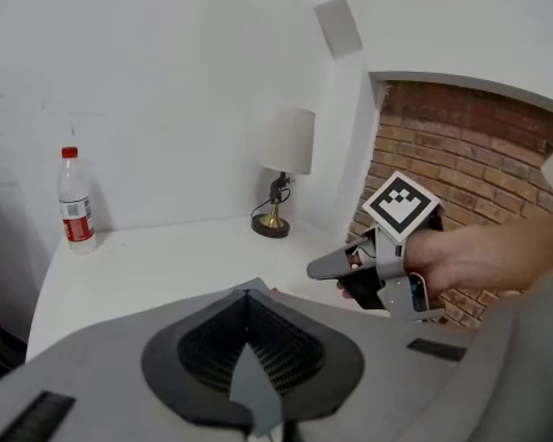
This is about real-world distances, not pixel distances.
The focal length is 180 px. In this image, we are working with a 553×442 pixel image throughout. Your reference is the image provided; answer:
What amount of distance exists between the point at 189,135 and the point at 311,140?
34.4 centimetres

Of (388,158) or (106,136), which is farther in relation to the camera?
(388,158)

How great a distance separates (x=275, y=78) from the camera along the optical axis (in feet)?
1.639

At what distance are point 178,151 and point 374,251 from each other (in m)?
0.486

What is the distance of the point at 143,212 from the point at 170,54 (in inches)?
17.02

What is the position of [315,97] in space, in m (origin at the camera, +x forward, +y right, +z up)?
(0.651, 0.182, 0.510)

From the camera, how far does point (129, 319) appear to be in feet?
0.676

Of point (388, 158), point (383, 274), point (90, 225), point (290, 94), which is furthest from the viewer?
point (388, 158)

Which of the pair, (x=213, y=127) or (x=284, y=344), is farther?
(x=213, y=127)

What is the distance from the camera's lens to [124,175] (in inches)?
13.61

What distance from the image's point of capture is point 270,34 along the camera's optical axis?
0.410 m

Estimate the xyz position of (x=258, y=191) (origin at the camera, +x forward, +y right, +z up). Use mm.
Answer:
(661, -66, 109)

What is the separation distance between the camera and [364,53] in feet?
1.760

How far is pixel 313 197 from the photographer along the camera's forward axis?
83.8 centimetres

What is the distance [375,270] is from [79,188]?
526mm

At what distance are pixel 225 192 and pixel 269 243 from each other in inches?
8.59

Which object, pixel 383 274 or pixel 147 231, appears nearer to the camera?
pixel 383 274

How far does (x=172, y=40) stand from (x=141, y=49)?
84 mm

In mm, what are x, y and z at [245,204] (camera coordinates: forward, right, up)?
(647, -113, 58)

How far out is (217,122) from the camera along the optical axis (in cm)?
45.0

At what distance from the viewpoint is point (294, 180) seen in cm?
77.5

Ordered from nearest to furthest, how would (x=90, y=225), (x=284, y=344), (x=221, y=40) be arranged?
(x=284, y=344) < (x=90, y=225) < (x=221, y=40)

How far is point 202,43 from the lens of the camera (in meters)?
0.312
